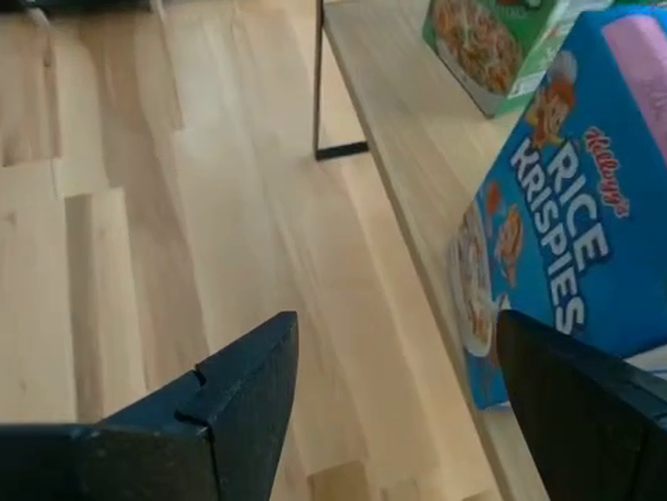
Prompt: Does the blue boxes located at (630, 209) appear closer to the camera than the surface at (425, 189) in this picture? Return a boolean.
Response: True

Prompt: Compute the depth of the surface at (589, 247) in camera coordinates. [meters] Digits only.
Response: 0.096

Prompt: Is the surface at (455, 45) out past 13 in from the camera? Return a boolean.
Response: False

